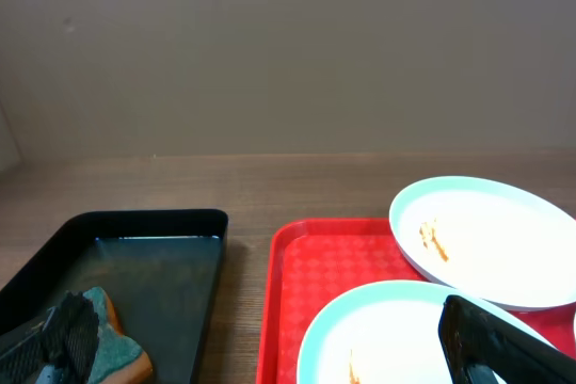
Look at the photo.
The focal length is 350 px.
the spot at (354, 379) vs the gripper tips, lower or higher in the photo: lower
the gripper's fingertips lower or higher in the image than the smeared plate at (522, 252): lower
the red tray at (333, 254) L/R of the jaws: right
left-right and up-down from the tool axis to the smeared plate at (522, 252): right by 0.262 m / down by 0.137 m
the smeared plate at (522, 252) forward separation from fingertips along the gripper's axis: 0.219 m
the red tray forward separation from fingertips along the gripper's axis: 0.233 m
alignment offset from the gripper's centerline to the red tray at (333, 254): right by 0.071 m / down by 0.149 m
